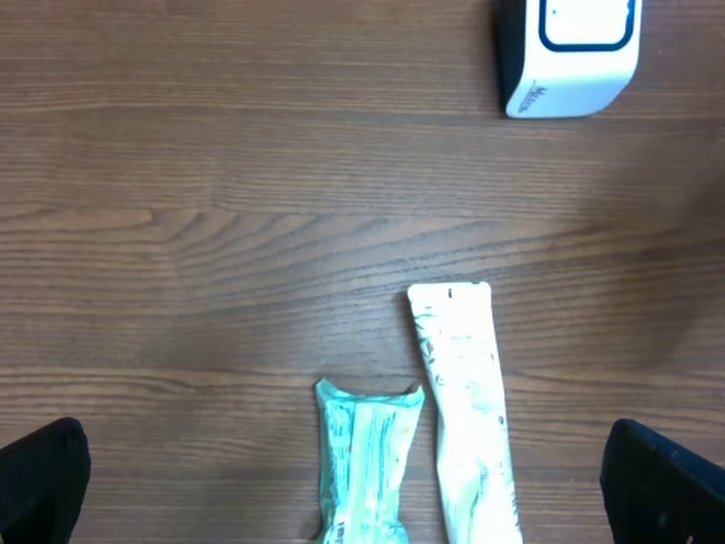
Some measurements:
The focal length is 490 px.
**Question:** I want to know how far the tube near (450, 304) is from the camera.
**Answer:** 357 mm.

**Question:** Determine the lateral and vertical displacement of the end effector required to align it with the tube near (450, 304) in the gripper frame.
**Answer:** 81 mm right, 105 mm down.

